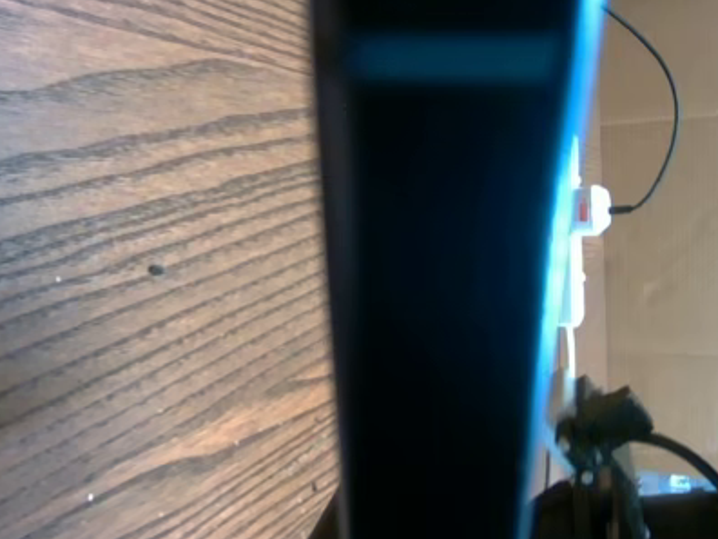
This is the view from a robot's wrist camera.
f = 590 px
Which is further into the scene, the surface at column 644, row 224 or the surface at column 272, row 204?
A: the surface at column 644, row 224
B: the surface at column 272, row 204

A

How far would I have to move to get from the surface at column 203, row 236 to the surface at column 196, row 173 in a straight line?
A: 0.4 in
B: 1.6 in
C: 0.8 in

C

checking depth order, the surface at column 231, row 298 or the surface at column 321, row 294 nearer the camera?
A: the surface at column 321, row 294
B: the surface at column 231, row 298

B

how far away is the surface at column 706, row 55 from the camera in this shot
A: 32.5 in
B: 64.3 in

A

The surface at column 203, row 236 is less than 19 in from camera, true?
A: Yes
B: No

A

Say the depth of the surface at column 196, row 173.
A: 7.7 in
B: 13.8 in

A

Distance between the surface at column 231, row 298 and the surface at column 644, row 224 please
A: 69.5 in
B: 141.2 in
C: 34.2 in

C

